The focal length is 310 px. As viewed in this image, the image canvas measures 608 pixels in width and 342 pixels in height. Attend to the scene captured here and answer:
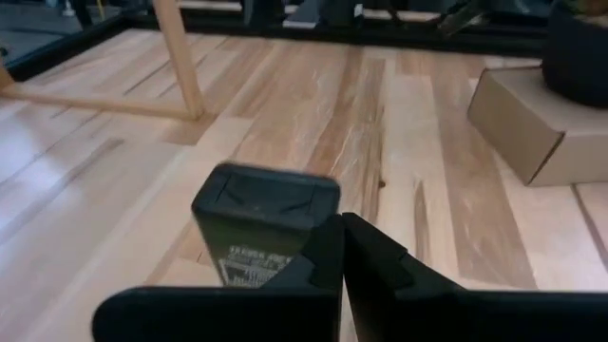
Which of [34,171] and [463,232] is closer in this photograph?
[463,232]

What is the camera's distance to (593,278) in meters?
0.176

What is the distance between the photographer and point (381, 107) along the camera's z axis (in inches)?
12.80

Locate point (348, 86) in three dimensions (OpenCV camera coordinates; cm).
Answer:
(4.9, -10.4, 36.3)

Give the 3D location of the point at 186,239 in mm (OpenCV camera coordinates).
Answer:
(-82, 44, 208)

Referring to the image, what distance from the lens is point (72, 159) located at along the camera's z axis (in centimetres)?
27.5

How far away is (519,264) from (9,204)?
36.3 centimetres

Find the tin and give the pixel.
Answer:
(284, 194)

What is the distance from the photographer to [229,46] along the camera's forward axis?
0.472 m

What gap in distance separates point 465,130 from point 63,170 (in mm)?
365

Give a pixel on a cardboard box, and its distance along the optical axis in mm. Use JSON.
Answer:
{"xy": [532, 123], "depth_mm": 222}

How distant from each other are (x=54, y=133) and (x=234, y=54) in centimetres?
24.4

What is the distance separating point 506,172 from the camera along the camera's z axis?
0.806ft

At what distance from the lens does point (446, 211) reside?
0.716ft

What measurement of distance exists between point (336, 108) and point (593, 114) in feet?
0.675

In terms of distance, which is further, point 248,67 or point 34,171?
point 248,67

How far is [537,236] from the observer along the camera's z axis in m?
0.199

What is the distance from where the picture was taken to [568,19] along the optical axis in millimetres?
200

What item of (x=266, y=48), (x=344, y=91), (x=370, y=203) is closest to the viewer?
(x=370, y=203)
